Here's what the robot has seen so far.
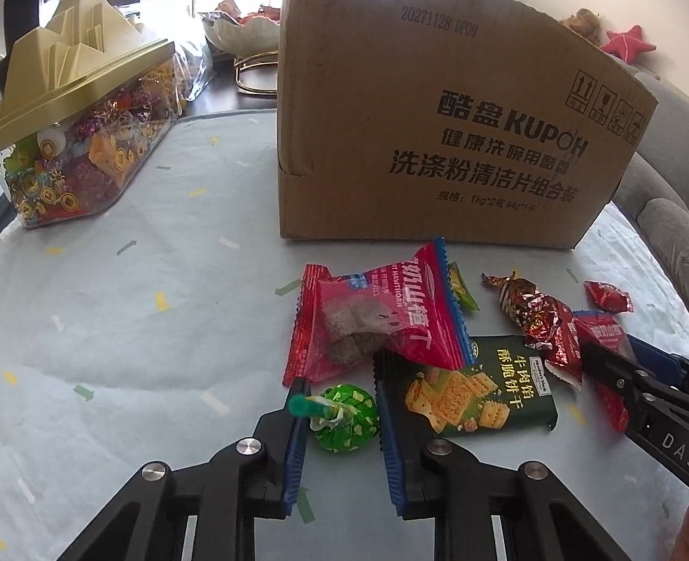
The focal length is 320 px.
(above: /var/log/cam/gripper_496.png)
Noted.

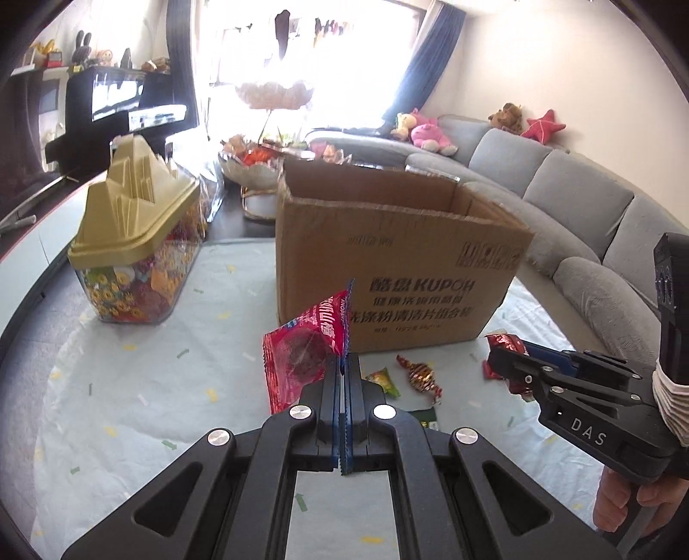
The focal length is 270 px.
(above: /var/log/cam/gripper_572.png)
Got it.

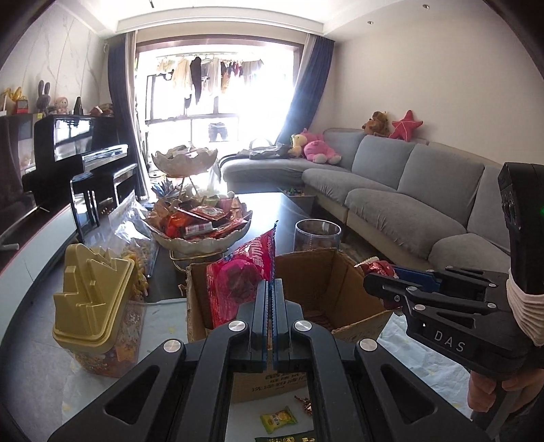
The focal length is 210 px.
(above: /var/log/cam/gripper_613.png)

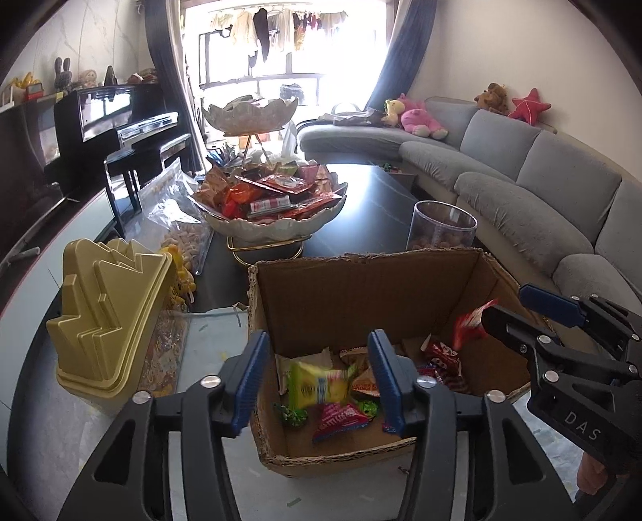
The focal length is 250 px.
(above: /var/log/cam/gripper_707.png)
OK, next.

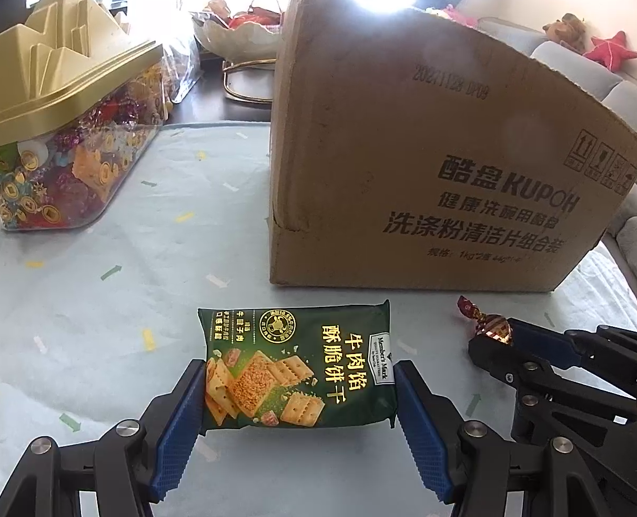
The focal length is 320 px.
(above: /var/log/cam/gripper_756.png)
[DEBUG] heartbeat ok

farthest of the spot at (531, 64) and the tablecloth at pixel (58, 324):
the tablecloth at pixel (58, 324)
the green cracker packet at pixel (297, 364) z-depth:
11.2 cm
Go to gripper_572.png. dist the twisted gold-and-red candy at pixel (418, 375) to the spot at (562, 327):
89.5 cm
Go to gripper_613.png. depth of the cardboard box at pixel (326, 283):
34.8 cm
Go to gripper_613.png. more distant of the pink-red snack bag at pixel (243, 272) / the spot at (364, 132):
the spot at (364, 132)
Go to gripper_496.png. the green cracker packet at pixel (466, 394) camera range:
12.0 cm
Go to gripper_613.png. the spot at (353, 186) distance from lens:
138.0 cm
